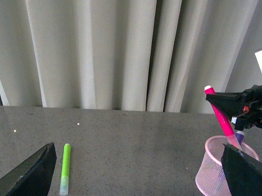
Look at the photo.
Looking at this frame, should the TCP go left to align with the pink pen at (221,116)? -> No
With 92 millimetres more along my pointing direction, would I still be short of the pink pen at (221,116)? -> Yes
